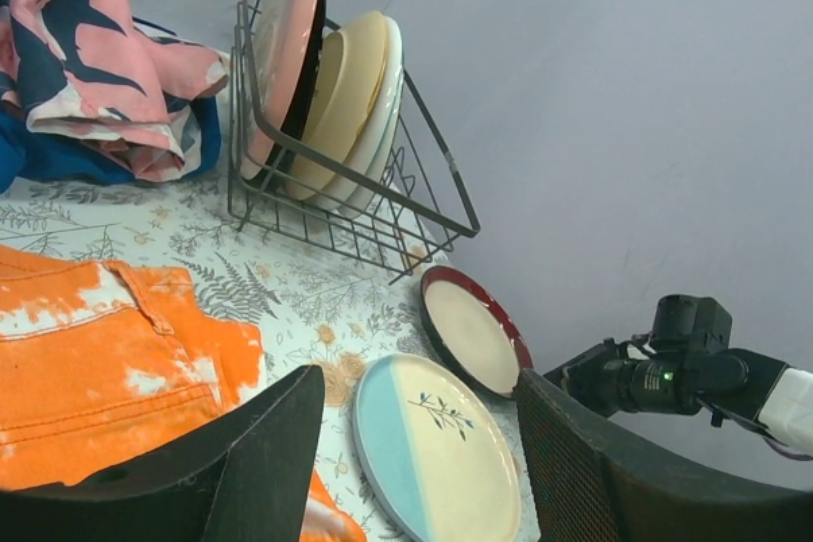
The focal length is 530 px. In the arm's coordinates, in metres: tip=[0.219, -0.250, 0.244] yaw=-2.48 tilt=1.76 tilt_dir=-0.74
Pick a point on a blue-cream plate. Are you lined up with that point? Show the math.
Blue-cream plate: at (436, 459)
Where the gripper would land, going straight down: below the image
Offset right in the image ≈ 0.203 m
Offset up in the image ≈ 0.206 m
Image right, in the arm's axes = (cos(yaw), sin(yaw)) = (cos(-2.48), sin(-2.48)) = (-0.789, -0.614)
Image up, in the arm's axes = (-sin(yaw), cos(yaw)) = (0.614, -0.789)
Move = offset right × image right + offset up × image up = 0.203 × (-0.789, -0.614) + 0.206 × (0.614, -0.789) = (-0.034, -0.287) m
Goal = tip + move = (0.219, -0.250) + (-0.034, -0.287) = (0.185, -0.537) m
Distance to move = √((-0.034)² + (-0.287)²) = 0.289 m
Lined up (within 0.02 m)? 0.289 ≥ 0.02, so no
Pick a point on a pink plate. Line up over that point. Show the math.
Pink plate: at (283, 27)
Where the gripper would land, going straight down: below the image
Offset right in the image ≈ -0.110 m
Offset up in the image ≈ 0.355 m
Image right, in the arm's axes = (cos(yaw), sin(yaw)) = (cos(-2.48), sin(-2.48)) = (-0.789, -0.614)
Image up, in the arm's axes = (-sin(yaw), cos(yaw)) = (0.614, -0.789)
Move = offset right × image right + offset up × image up = -0.110 × (-0.789, -0.614) + 0.355 × (0.614, -0.789) = (0.305, -0.213) m
Goal = tip + move = (0.219, -0.250) + (0.305, -0.213) = (0.524, -0.463) m
Distance to move = √(0.305² + (-0.213)²) = 0.372 m
Lined up before the move (within 0.02 m)? 0.372 ≥ 0.02, so no
